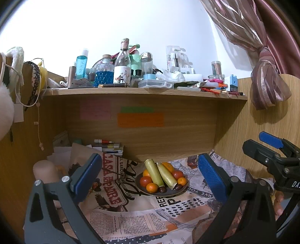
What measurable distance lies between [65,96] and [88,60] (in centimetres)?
26.8

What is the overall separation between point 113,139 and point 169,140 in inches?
10.34

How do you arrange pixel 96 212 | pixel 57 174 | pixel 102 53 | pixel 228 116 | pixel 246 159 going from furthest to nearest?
pixel 228 116
pixel 102 53
pixel 246 159
pixel 57 174
pixel 96 212

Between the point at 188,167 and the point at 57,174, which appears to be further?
the point at 188,167

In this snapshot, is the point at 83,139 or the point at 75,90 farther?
the point at 83,139

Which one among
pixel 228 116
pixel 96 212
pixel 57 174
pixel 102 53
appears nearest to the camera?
pixel 96 212

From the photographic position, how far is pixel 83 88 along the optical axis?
0.846ft

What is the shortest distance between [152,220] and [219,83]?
1.658 feet

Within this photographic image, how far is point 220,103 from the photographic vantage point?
1.766 feet

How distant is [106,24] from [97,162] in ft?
2.15

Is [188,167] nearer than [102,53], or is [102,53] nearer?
[102,53]

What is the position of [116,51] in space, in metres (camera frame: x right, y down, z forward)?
(-0.154, -0.326, 0.456)

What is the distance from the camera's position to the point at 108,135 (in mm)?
497

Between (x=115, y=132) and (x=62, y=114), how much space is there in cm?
27.0

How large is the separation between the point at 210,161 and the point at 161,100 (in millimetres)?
450

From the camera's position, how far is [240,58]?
388 millimetres

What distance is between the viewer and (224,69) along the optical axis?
0.52m

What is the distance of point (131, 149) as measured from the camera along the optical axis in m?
0.53

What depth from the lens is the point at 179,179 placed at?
37.0cm

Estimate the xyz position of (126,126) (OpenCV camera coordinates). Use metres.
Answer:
(-0.104, 0.020, 0.507)

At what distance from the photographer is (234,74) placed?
1.484 feet

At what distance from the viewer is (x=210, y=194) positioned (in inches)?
12.22

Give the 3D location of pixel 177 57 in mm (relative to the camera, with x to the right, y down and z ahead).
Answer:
(120, -285, 447)
